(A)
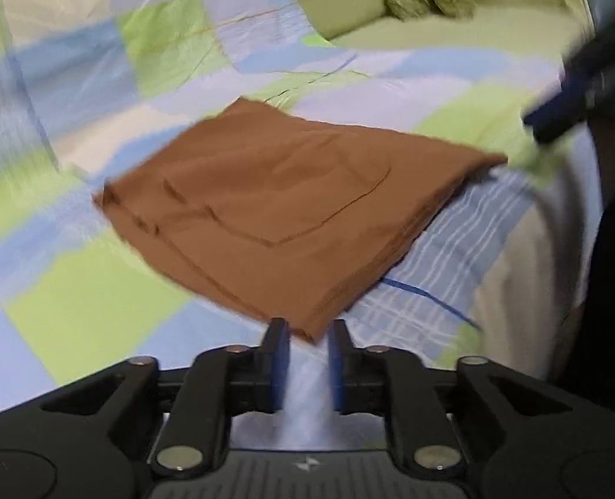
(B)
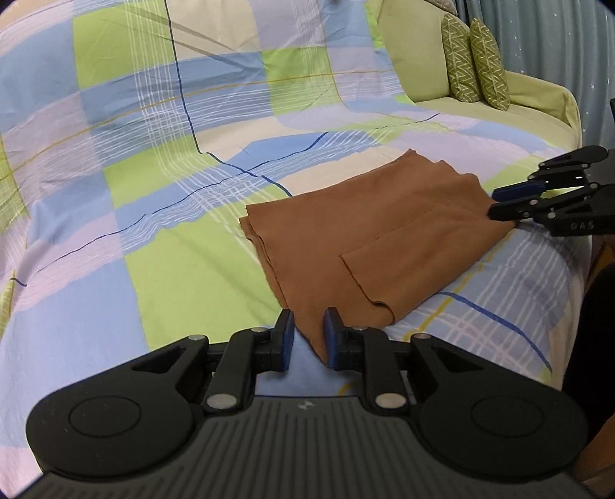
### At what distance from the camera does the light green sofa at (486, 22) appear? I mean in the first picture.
roughly 95.0 cm

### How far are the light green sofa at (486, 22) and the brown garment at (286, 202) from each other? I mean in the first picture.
roughly 96.7 cm

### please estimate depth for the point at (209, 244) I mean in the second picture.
roughly 22.2 cm

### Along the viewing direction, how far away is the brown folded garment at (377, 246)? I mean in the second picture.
roughly 18.4 cm

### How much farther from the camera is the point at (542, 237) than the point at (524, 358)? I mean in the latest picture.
roughly 6.7 cm

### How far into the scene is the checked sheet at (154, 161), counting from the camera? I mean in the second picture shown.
roughly 42.1 cm

